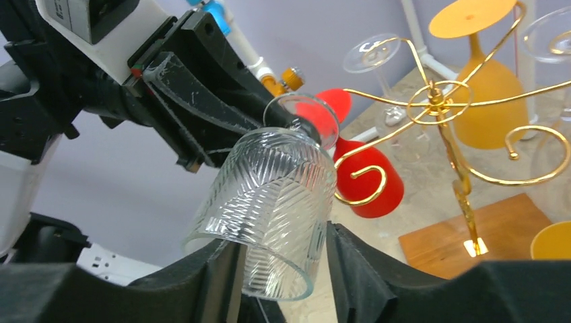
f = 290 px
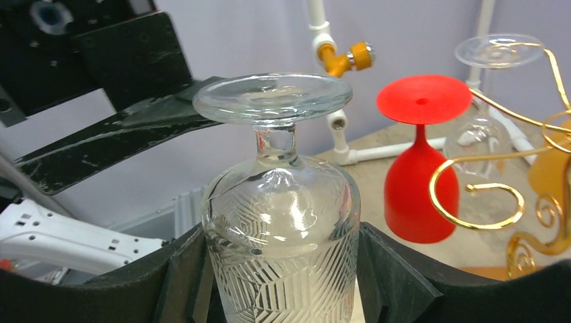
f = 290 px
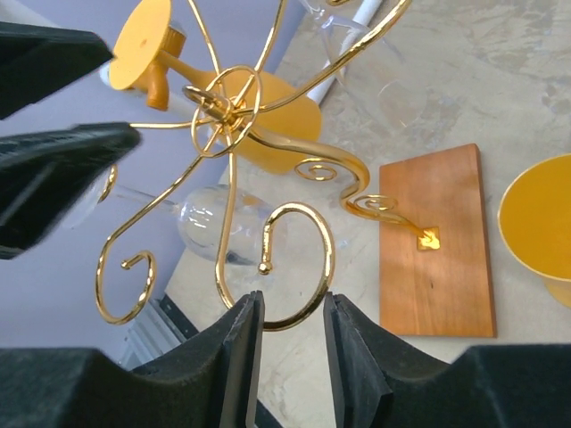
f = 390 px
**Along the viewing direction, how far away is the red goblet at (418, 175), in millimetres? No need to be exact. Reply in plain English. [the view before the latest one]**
It's about 286 mm away.

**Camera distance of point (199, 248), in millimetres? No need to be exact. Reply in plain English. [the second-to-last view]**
Approximately 106 mm.

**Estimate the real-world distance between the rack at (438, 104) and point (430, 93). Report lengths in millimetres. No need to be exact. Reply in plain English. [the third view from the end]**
I'd say 12 mm.

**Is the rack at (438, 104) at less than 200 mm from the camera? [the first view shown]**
No

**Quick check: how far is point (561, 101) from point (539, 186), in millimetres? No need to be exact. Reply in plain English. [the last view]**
approx 213 mm

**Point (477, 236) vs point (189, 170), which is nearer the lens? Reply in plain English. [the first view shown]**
Point (189, 170), it seems.

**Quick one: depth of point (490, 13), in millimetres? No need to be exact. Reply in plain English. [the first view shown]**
It's about 270 mm away.

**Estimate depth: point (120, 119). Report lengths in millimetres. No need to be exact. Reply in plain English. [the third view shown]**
About 640 mm from the camera.

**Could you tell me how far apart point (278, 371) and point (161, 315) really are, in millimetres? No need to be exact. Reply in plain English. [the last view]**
I get 312 mm.

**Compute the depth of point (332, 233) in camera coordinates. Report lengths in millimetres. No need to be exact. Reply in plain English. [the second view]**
The depth is 104 mm.

